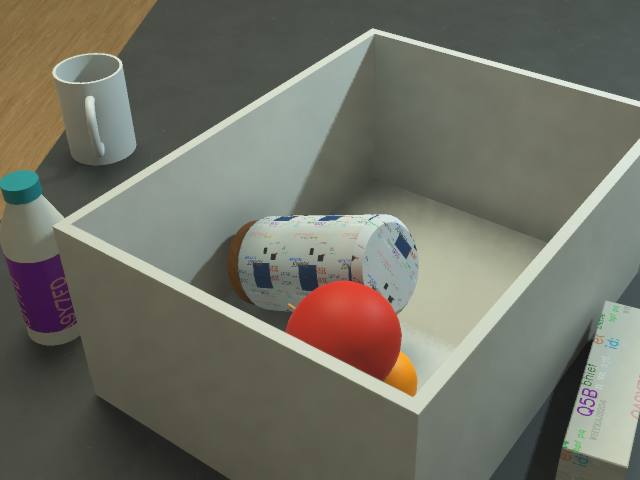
The jar seen at (321,256): more than 140 cm from the lens or not? Yes or no?
Answer:
No.
How far from the bottle seen at (36,260) is the mug seen at (95,108)?
Answer:
29.4 cm.
Give the depth of the bottle seen at (36,260) relative to the camera.
Answer:
71.6 cm.
how much behind the point at (557,239) is the mug seen at (95,108)
Answer:
36.9 cm.
What distance is there between the point at (194,57) and the point at (446,234)?
Answer:
51.7 cm.
